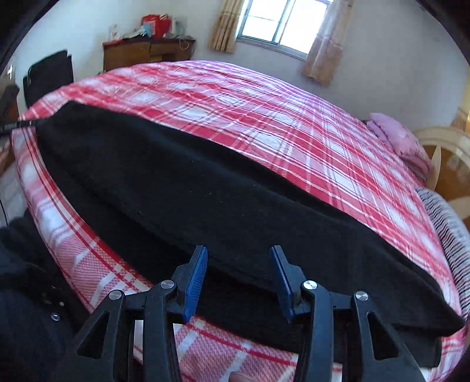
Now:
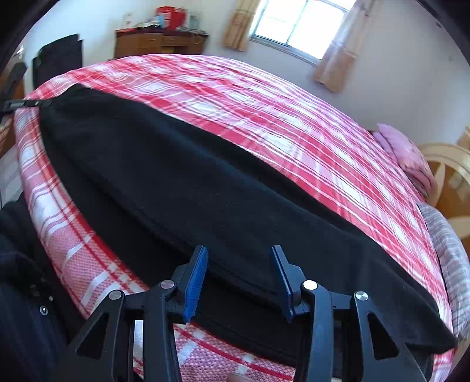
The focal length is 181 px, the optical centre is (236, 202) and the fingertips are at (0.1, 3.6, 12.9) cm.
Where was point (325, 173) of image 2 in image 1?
[316, 166]
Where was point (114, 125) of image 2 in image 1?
[110, 138]
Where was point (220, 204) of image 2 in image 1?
[212, 203]
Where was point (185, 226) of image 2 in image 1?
[183, 226]
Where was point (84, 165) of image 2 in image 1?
[84, 178]
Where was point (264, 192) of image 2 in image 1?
[253, 188]
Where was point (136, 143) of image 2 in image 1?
[132, 153]
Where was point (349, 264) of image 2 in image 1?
[342, 250]
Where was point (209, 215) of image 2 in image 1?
[203, 214]
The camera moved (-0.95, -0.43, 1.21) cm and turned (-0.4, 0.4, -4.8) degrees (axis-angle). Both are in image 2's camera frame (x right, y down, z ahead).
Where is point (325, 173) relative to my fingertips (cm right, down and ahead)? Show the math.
Match in image 1: (316, 166)
Lens distortion: small
Corrected for the turn = (316, 166) rotated by (0.4, -0.4, 4.8) degrees = (317, 172)
Disparity in x = 317 - 325 = -8 px, too small to triangulate
Depth by eye ≈ 29.3 cm
Right of the camera ≈ 15.8 cm
Down from the camera ≈ -5.1 cm
From the fingertips = (right, down, depth) - fingertips = (15.8, -5.1, 29.3) - (0.1, 3.6, 12.9) = (15.7, -8.7, 16.4) cm
Would the fingertips close on that exact spot? no
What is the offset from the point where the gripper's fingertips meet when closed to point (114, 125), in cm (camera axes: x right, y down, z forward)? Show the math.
Match in image 1: (110, 138)
Lens distortion: too large to triangulate
Depth by eye ≈ 19.8 cm
Right of the camera ≈ -17.5 cm
Down from the camera ≈ -11.1 cm
From the fingertips = (right, down, depth) - fingertips = (-17.5, -11.1, 19.8) - (0.1, 3.6, 12.9) = (-17.6, -14.7, 6.9) cm
Would the fingertips close on that exact spot? no
